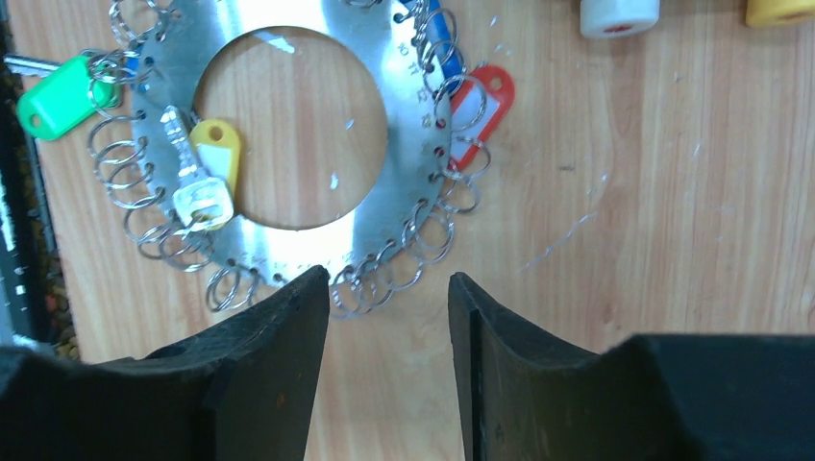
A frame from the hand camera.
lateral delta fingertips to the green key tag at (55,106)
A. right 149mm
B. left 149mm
B.
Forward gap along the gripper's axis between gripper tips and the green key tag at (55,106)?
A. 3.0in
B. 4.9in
A.
